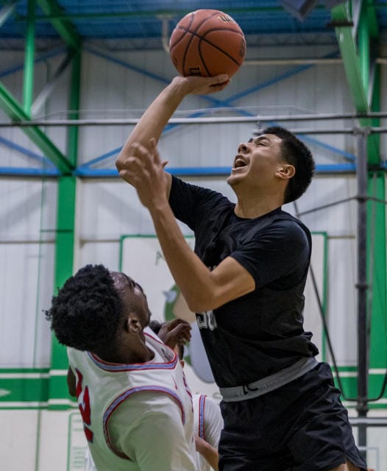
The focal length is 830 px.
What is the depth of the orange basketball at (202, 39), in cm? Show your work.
Endpoints: (169, 43), (246, 43)
Real size ≈ 32.6 cm
Size in pixels = 246 − 169 = 77 px
Distance = focal length × real size ÷ size in pixels = 830 × 32.6 ÷ 77 = 351.4 cm
